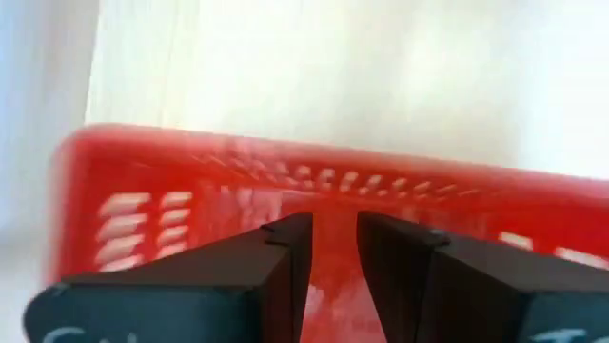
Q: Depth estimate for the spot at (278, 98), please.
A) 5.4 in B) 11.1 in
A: A
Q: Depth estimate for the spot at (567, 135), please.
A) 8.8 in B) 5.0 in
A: B
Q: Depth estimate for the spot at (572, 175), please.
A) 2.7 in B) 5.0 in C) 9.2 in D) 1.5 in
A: B
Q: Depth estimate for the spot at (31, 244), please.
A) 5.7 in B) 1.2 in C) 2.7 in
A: A
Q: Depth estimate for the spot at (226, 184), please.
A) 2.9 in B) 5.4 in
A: B
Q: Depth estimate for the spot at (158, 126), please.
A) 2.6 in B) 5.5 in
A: B
